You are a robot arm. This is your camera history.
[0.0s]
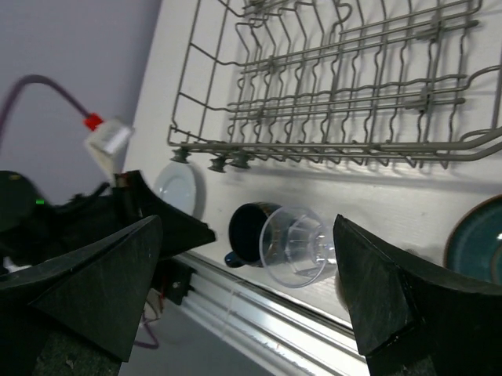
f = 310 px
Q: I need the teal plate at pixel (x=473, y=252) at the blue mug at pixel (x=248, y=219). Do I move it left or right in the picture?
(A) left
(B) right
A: A
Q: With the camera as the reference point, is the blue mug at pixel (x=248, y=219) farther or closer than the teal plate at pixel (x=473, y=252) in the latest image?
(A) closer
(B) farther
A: B
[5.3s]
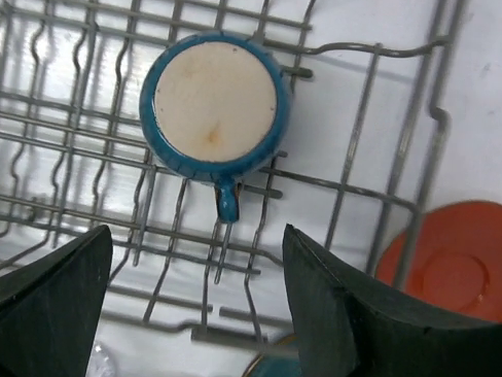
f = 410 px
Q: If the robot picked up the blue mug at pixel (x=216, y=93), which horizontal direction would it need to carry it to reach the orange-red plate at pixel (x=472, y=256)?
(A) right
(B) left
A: A
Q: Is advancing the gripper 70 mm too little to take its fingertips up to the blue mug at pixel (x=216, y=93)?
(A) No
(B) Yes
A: B
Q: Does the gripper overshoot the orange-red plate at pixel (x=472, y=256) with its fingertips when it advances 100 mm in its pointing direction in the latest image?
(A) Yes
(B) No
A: A
